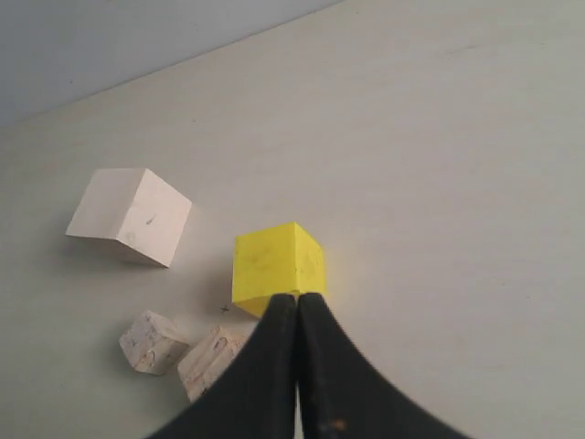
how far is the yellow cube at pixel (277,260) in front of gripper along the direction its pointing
Approx. 8.7 inches

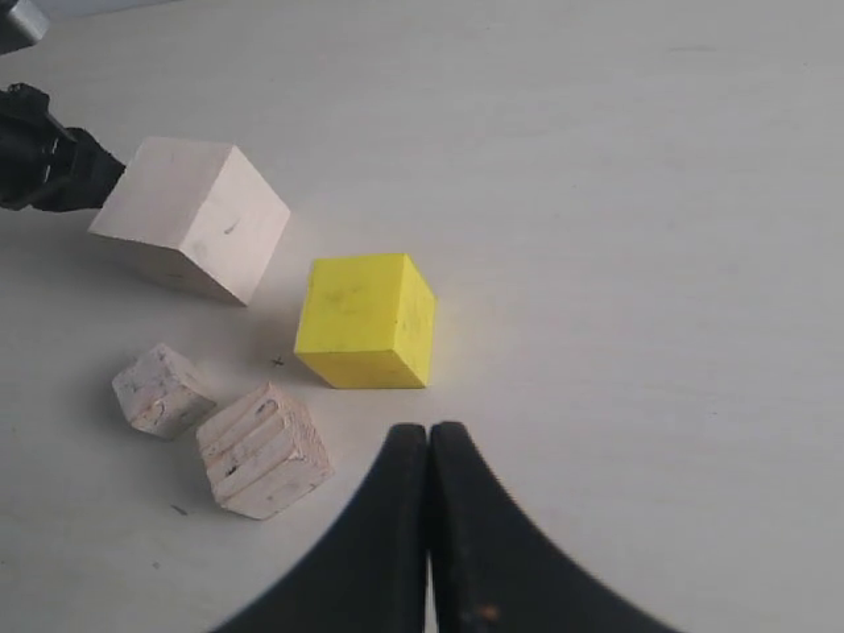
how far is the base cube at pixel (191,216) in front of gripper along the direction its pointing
Approx. 10.9 inches

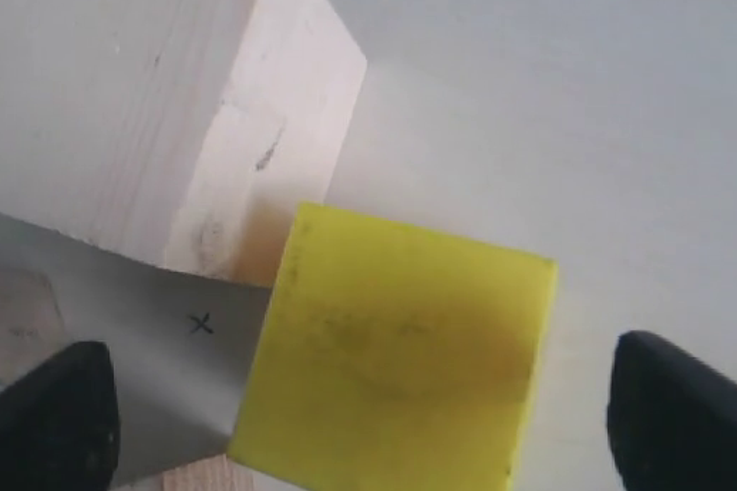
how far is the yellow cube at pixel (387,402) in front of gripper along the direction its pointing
Approx. 0.8 inches

